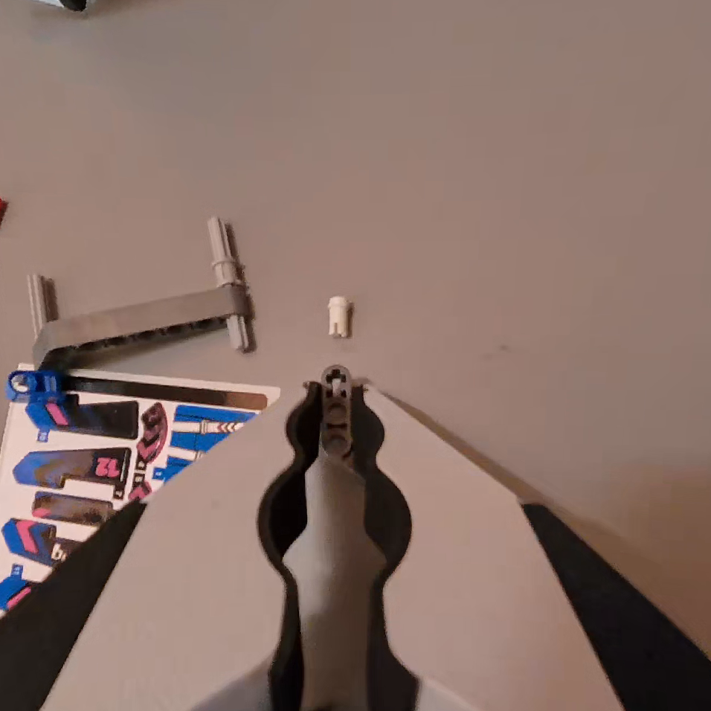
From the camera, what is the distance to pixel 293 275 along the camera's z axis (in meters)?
0.173

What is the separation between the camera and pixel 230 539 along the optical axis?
8.5 cm

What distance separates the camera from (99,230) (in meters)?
0.190

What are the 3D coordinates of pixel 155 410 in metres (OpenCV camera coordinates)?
(-0.058, 0.018, 0.170)

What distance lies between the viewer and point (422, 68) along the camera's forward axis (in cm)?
18.3

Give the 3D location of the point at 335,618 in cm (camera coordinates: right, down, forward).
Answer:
(-0.5, 6.8, 14.4)

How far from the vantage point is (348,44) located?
0.190m

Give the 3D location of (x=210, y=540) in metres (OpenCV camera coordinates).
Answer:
(-0.022, 0.028, 0.085)

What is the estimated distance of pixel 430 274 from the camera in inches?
6.51

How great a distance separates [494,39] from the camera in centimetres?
18.0

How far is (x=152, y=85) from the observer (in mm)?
200

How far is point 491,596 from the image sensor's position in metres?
0.077
